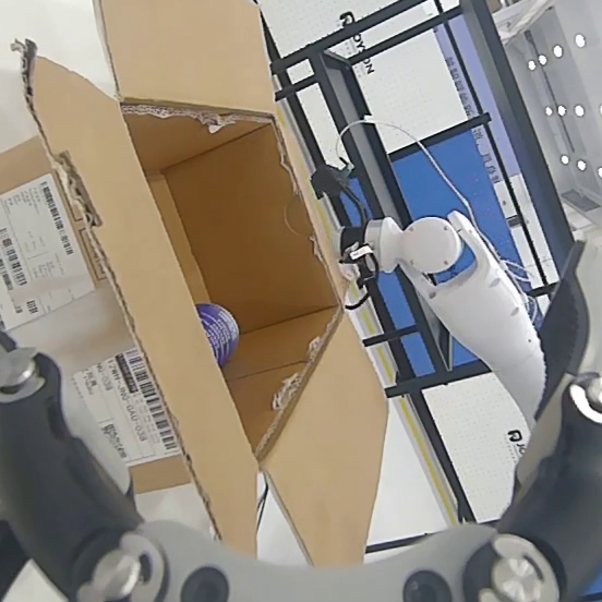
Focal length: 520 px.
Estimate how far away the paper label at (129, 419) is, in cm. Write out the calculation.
True size ~ 6.6 cm
Opposite edges: (104, 361), (147, 460)
Size in the image = sqrt((147 - 104)**2 + (460 - 361)**2) = 108 px
Distance from the camera = focal length * true size / size in the image = 520 * 6.6 / 108 = 31.8 cm
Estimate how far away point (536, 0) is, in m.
5.722
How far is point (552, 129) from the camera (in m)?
6.311
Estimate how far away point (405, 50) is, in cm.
313.6
